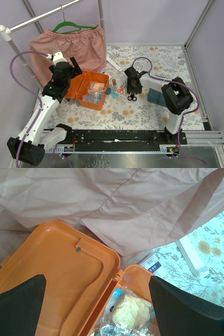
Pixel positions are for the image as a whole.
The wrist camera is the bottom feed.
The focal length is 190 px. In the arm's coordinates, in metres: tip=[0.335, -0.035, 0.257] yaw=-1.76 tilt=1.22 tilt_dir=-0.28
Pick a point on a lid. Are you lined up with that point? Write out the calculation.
Lid: at (60, 280)
Going straight down, the gripper lands at: (75, 299)
Gap right in the image ≈ -0.026 m
Gap up in the image ≈ 0.031 m
Image right, in the arm's axes = (cos(yaw), sin(yaw)) = (cos(-1.76), sin(-1.76)) = (-0.188, -0.982)
Image up, in the arm's axes = (-sin(yaw), cos(yaw)) = (0.982, -0.188)
Move = gap right × image right + gap up × image up = -0.026 × (-0.188, -0.982) + 0.031 × (0.982, -0.188) = (0.035, 0.020) m
Target = tip + move = (0.335, -0.035) + (0.035, 0.020) = (0.370, -0.015) m
Distance to move = √(0.035² + 0.020²) = 0.040 m
Lined up (within 0.02 m)? 0.040 ≥ 0.02, so no
